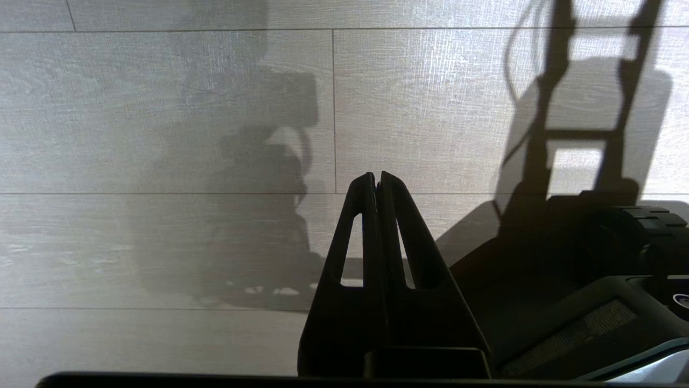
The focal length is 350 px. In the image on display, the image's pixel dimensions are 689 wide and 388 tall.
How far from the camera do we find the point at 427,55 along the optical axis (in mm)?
389

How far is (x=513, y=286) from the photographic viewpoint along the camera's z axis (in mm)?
511

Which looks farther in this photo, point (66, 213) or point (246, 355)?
point (246, 355)

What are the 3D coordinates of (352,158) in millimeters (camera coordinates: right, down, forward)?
(8, -47, 439)

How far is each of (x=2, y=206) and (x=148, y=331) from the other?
271mm

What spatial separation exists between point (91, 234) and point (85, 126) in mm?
162

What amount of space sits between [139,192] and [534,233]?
536 millimetres

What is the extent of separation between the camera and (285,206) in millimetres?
467

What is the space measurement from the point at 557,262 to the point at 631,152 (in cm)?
16.9

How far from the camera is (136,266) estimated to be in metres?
0.52

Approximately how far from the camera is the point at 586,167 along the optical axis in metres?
0.44

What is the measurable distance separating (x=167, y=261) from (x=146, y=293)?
77 mm

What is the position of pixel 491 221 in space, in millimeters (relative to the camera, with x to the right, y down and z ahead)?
(194, 34, 470)

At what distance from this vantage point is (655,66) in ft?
1.27

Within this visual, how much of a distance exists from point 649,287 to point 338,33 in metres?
0.38

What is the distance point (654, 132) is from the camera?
417 millimetres

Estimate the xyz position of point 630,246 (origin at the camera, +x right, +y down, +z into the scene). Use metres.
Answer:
(0.310, 0.056, 0.381)

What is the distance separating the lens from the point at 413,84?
0.40 metres

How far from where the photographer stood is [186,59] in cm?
39.6

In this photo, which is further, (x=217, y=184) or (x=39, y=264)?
(x=39, y=264)

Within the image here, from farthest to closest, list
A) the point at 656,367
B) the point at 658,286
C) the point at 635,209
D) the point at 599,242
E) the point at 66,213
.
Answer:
the point at 66,213
the point at 599,242
the point at 635,209
the point at 658,286
the point at 656,367

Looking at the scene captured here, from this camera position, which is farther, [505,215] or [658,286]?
[505,215]

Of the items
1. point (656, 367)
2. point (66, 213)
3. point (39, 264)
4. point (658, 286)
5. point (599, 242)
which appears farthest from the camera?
point (39, 264)
